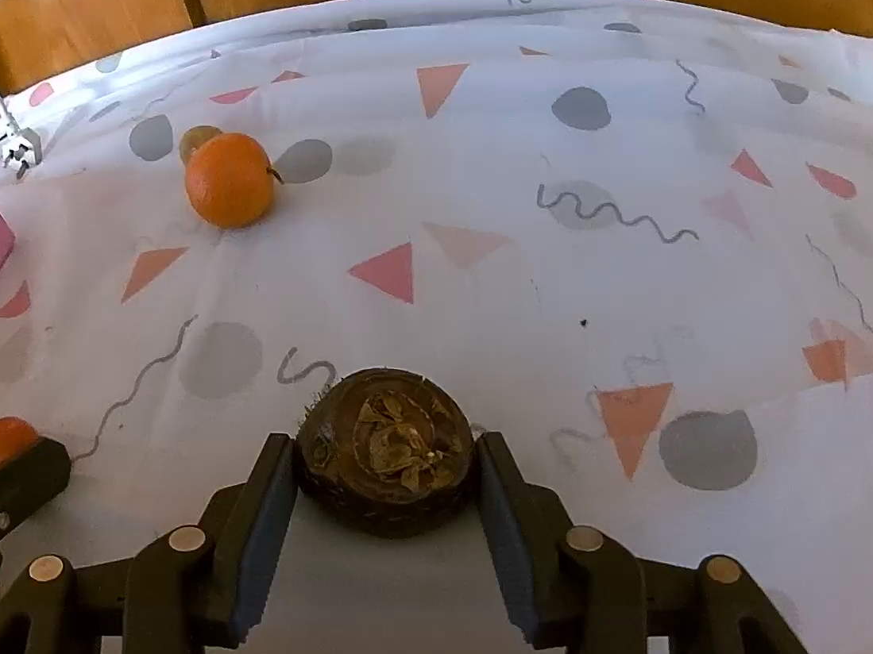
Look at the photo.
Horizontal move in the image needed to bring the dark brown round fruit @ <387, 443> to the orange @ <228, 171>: left.
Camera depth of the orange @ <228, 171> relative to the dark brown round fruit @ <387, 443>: farther.
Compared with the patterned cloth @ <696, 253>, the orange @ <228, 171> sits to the left in the photo.
